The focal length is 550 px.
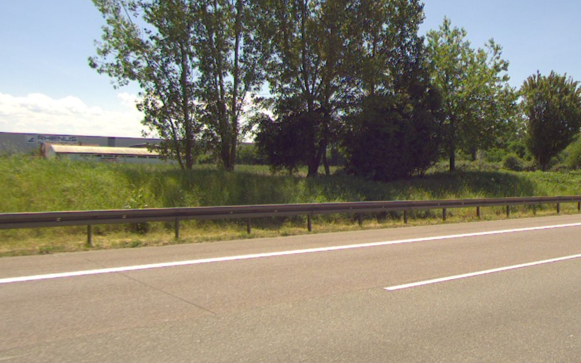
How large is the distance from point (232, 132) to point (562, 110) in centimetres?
2451

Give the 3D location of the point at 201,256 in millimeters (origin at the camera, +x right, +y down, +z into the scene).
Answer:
(-1639, 1360, 10678)

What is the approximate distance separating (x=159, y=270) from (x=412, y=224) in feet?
32.7

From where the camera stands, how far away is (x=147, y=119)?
23.7 meters

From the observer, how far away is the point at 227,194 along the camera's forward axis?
1789 centimetres

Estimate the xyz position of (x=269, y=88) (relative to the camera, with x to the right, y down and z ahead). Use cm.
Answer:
(-99, -448, 2807)

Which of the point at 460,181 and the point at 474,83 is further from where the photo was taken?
the point at 474,83

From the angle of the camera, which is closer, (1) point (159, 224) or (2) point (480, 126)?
(1) point (159, 224)

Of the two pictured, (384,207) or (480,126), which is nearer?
(384,207)

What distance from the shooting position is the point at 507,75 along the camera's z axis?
2954 cm

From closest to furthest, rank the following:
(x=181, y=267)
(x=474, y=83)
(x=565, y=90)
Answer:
(x=181, y=267)
(x=474, y=83)
(x=565, y=90)

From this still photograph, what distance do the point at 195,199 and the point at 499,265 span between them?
10.00 m

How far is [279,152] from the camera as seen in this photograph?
2461 centimetres

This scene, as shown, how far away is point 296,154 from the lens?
24.5 metres

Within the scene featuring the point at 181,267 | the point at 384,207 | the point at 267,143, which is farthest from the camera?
the point at 267,143

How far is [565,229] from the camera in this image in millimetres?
15309

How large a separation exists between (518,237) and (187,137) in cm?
1467

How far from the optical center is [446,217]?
66.4ft

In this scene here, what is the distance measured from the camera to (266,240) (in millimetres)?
13162

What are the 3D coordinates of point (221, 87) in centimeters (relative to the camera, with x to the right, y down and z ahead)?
(-300, -402, 2516)

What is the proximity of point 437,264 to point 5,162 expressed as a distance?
12739mm

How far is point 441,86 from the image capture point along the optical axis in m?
26.8

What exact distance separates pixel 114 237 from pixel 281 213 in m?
4.20
